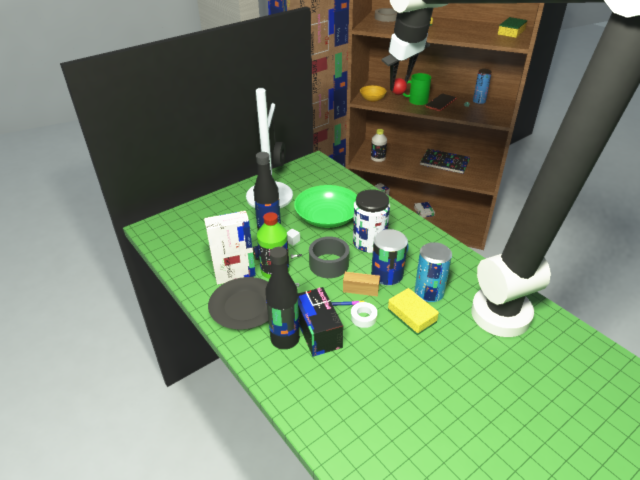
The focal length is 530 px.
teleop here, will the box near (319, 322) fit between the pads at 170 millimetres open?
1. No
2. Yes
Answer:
2.
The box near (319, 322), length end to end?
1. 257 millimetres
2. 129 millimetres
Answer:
2.
